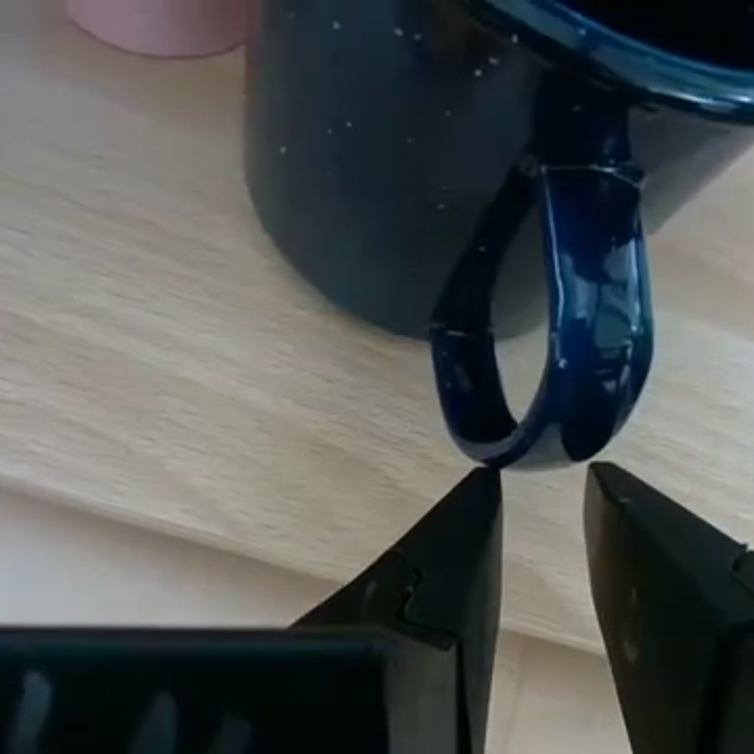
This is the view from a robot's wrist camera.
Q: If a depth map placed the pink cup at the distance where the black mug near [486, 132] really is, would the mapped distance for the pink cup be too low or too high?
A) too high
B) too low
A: B) too low
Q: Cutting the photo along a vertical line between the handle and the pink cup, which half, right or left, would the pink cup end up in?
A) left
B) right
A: A) left
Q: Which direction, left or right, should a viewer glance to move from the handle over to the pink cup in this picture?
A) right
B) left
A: B) left
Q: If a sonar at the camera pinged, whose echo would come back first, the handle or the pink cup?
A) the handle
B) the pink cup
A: A) the handle
